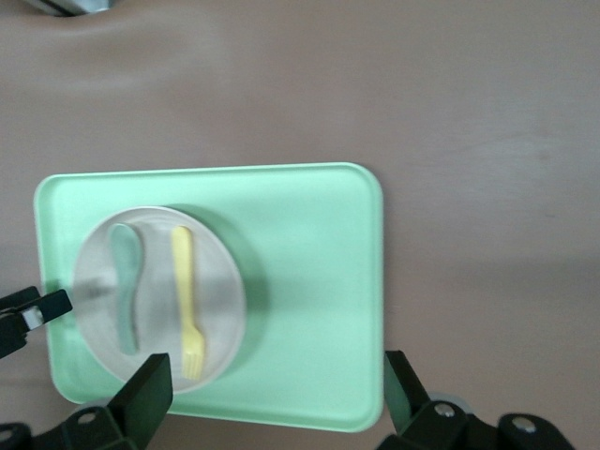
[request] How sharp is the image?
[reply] The image is somewhat soft and slightly blurred.
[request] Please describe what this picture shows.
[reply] The picture shows a mint green tray on a brownish surface, holding a round whitish plate with a teal utensil and a yellow fork on it, while black gripper parts are visible at the lower and left edges.
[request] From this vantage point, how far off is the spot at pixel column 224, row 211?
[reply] 0.371m
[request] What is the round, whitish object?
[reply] It is a plate.
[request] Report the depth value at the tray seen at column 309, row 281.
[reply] 0.361m
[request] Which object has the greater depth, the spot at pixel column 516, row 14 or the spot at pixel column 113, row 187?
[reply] The spot at pixel column 113, row 187
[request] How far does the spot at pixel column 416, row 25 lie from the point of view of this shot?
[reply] 0.321m
